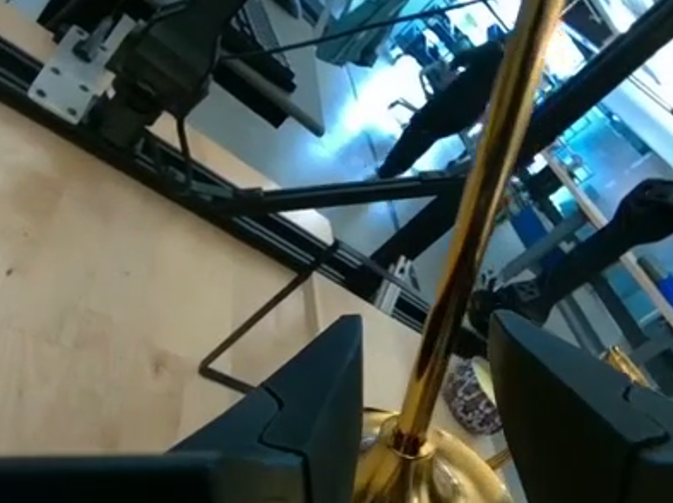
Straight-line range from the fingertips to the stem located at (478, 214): 0.031 meters.
